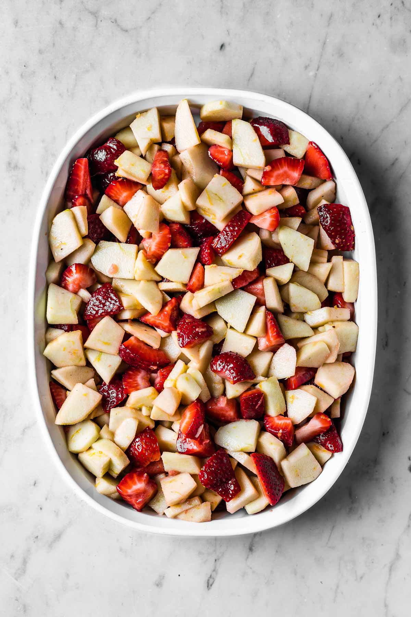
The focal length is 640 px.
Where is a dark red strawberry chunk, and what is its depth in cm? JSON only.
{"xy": [269, 477], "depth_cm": 44.6}
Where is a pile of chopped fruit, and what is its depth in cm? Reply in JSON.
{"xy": [201, 312], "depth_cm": 45.2}
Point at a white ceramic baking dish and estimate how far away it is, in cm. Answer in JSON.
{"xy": [364, 310], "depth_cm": 45.5}
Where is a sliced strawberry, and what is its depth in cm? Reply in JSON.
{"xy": [220, 475], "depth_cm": 44.7}
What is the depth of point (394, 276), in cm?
50.1
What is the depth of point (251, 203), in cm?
45.1
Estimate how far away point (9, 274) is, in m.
0.50
